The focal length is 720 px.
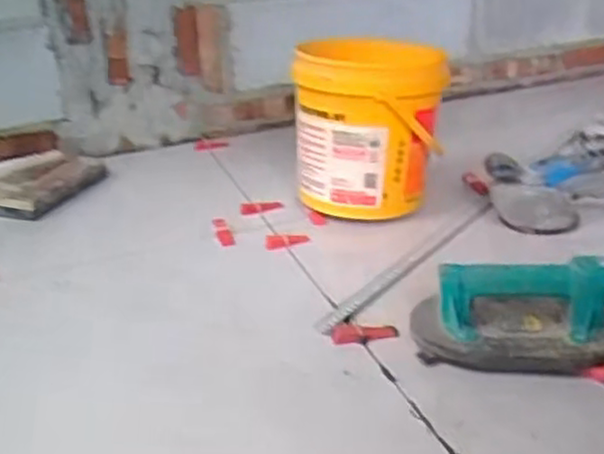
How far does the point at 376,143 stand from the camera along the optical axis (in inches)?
42.71

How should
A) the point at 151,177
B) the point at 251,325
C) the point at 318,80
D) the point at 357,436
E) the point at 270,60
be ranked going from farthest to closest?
the point at 270,60 → the point at 151,177 → the point at 318,80 → the point at 251,325 → the point at 357,436

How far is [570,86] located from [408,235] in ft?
3.303

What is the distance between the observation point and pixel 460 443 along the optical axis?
69.6cm

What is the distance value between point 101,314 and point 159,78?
653 millimetres

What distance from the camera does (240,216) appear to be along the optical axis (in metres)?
1.187

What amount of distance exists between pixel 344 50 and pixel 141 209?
0.430 metres

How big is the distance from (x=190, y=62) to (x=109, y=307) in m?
0.684

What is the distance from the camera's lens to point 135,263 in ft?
3.561

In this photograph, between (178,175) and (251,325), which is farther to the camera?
(178,175)

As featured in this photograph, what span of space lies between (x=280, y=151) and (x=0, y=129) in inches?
22.21

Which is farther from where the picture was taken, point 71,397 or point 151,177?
point 151,177

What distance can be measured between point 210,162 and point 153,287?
1.466 feet

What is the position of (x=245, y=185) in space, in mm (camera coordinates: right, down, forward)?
(-104, -76, 1326)

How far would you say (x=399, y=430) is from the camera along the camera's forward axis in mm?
721

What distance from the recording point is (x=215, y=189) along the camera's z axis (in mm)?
1304

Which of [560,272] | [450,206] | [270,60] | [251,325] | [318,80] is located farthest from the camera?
[270,60]

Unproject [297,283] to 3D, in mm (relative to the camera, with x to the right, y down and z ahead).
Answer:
(-7, 79, 1000)

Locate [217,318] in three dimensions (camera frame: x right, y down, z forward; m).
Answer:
(-0.109, 0.117, 0.924)

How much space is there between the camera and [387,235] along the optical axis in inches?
45.92

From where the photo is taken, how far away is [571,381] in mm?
773

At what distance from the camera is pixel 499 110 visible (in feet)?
6.025
